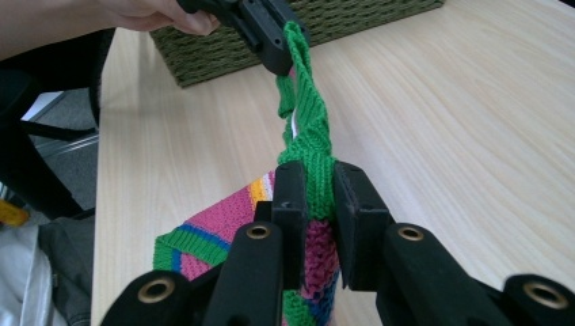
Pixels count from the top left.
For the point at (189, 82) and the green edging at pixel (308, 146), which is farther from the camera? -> The point at (189, 82), it's more distant.
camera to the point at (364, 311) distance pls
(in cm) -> It's 21.0 cm away.
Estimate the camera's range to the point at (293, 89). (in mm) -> That's 168 mm.
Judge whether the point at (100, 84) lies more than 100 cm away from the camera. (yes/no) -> No.
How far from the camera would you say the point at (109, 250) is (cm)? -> Close to 26.4 cm.
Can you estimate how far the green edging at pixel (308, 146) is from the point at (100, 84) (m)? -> Approximately 0.412 m.
